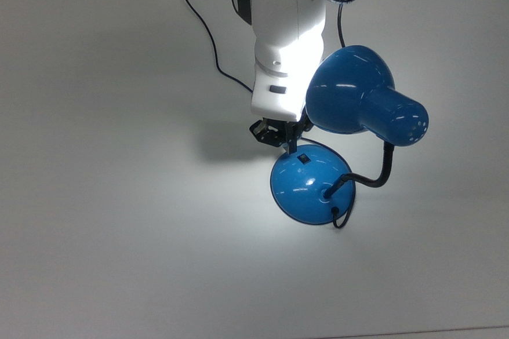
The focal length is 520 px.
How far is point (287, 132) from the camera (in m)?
0.78
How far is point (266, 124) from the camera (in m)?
0.76
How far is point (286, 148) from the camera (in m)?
0.83
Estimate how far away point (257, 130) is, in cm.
76.5
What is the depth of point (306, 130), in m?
0.81
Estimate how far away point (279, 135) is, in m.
0.80
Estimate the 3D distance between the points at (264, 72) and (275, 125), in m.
0.13
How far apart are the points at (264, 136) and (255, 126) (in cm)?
2.0
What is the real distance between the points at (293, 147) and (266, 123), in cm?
10.0
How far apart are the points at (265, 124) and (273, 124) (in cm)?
1.3
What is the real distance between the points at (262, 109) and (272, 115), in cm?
1.5
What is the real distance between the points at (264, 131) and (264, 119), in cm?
2.1
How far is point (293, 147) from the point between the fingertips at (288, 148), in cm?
1.7
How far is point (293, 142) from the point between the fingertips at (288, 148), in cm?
2.7
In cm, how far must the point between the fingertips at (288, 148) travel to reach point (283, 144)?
3.2
